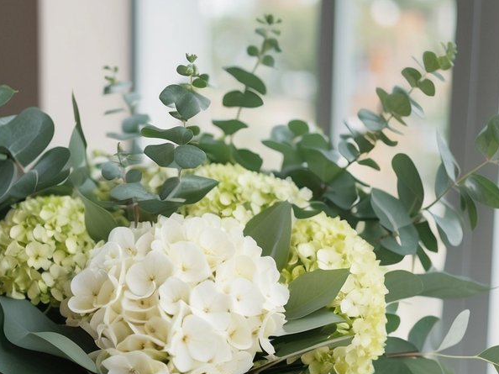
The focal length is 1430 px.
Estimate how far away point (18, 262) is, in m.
1.044
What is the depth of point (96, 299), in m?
0.997
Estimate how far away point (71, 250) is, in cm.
104.8
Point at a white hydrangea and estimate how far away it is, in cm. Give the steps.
Location: (179, 308)
Edge pixels: (60, 308), (283, 310)
Apparent size = √((283 − 60)² + (310 − 308)²) = 223 px
True size ≈ 15.1 cm
Distance = focal length × true size ÷ apparent size = 1430 × 15.1 ÷ 223 = 96.8 cm
